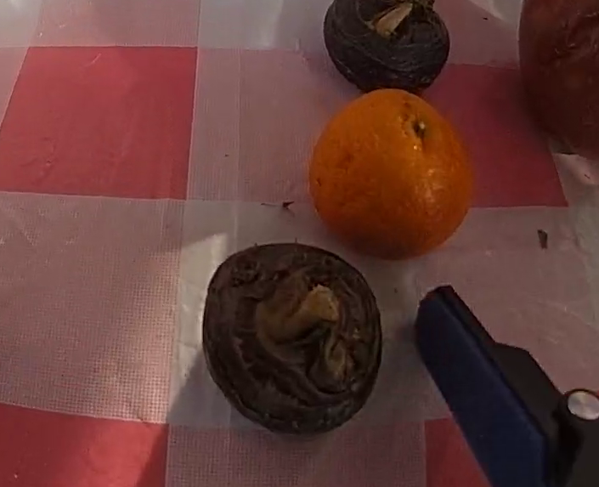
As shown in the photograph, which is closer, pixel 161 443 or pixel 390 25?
pixel 161 443

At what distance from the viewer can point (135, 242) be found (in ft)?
0.405

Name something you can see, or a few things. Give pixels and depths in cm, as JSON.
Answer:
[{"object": "checked cloth", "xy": [119, 120], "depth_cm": 13.8}]

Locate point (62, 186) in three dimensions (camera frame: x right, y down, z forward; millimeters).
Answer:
(-62, -14, 127)

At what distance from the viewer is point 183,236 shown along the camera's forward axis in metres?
0.126

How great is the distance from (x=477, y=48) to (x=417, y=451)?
0.443 feet

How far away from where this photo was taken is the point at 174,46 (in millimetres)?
153

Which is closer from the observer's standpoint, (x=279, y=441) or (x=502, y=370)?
(x=502, y=370)

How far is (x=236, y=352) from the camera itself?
9.8cm

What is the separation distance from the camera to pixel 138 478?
0.101 meters

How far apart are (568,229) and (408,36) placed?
7.5cm

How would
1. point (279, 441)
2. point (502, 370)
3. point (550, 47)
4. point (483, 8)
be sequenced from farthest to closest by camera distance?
point (483, 8) > point (550, 47) > point (279, 441) > point (502, 370)

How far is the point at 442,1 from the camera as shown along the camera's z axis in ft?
0.587

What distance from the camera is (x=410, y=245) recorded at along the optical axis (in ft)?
0.382

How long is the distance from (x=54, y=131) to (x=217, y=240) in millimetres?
57

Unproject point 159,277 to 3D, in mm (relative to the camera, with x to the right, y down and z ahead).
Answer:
(-33, 8, 121)

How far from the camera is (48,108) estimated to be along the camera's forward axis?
136 millimetres

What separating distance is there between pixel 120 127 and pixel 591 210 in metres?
0.146
